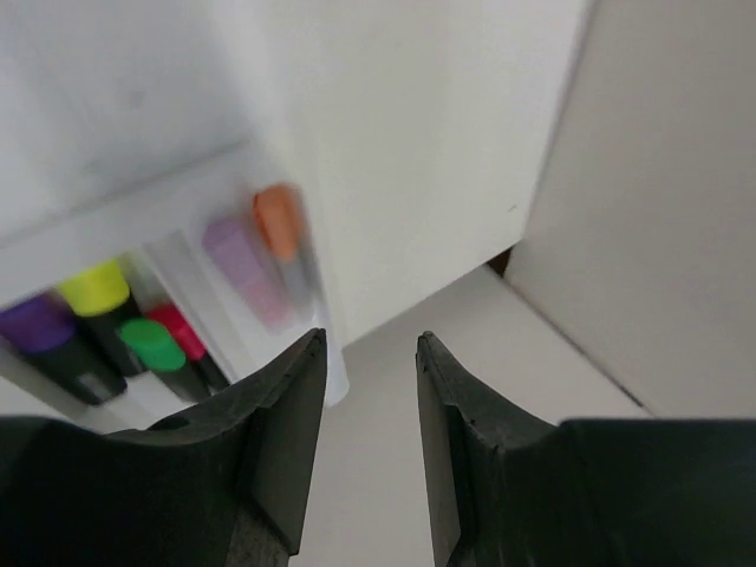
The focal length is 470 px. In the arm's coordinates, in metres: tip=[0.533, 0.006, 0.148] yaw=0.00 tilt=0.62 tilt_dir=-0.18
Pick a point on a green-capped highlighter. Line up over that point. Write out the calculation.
Green-capped highlighter: at (145, 336)
Spot straight below the gripper: (204, 115)
Offset right in the image ≈ -0.075 m
Offset up in the image ≈ -0.079 m
Image right, in the arm's axes = (cos(yaw), sin(yaw)) = (cos(0.00), sin(0.00)) = (1.000, 0.000)
Image up, in the arm's axes = (-sin(yaw), cos(yaw)) = (0.000, 1.000)
Move = offset right × image right + offset up × image up = -0.075 × (1.000, 0.000) + (-0.079) × (0.000, 1.000) = (-0.075, -0.079) m
New position = tip + move = (0.533, 0.006) + (-0.075, -0.079) = (0.458, -0.073) m
Distance to move = √((-0.075)² + (-0.079)²) = 0.109 m
Already lined up (within 0.02 m)? 0.109 ≥ 0.02, so no
